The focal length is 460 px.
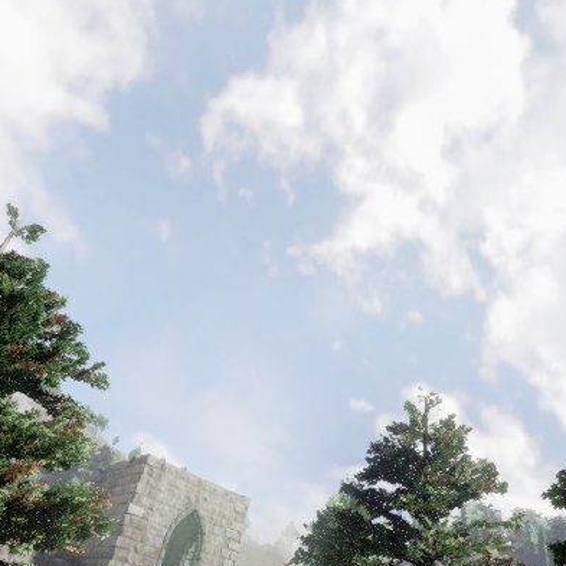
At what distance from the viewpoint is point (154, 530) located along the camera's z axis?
17.8 meters

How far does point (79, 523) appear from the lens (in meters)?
5.81

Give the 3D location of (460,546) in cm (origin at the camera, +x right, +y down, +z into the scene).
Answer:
(494, 739, 1156)

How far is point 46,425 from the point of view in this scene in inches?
289

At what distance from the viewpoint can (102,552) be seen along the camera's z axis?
1688 cm

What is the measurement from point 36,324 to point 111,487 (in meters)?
15.0

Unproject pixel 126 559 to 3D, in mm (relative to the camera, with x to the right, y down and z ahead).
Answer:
(-6044, 10755, 16569)

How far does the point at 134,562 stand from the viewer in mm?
16737

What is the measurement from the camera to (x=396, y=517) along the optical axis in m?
14.2

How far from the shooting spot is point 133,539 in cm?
1708

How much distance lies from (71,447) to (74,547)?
9.91 ft

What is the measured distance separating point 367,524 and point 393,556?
76.1 inches

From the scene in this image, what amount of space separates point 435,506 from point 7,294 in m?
11.4

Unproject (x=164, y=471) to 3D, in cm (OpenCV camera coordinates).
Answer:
(-510, 834, 1919)

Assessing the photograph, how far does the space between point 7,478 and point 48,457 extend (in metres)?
0.70

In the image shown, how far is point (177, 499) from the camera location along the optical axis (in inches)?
751

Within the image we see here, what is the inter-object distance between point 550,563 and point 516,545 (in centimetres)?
586

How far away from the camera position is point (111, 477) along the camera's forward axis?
2019 centimetres
